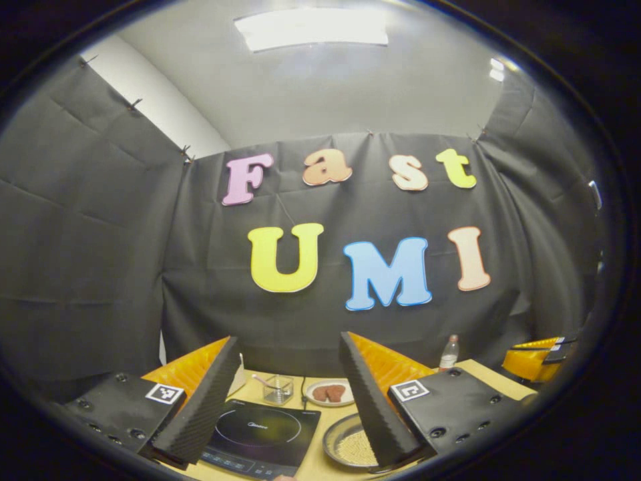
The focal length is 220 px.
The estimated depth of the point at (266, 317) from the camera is 86.3 centimeters.
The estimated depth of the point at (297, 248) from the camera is 95.4 centimeters.
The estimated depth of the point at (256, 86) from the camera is 188.6 centimeters.
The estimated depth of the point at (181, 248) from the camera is 99.1 centimeters.
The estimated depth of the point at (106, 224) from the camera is 59.0 centimeters.
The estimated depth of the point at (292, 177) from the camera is 110.2 centimeters.
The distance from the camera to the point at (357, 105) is 219.3 centimeters.
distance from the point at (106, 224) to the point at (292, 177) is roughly 99.7 centimeters
